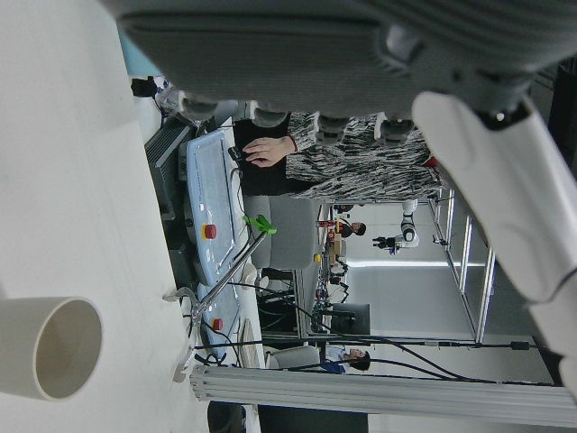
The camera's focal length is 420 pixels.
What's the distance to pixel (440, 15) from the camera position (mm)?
approx. 65 millimetres
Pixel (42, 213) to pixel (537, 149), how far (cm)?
approx. 46.2 centimetres
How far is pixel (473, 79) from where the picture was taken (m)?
approx. 0.076 metres
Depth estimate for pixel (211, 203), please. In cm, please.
approx. 88.0 centimetres
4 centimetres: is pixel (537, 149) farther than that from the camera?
yes
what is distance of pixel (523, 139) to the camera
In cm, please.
approx. 8.7 centimetres
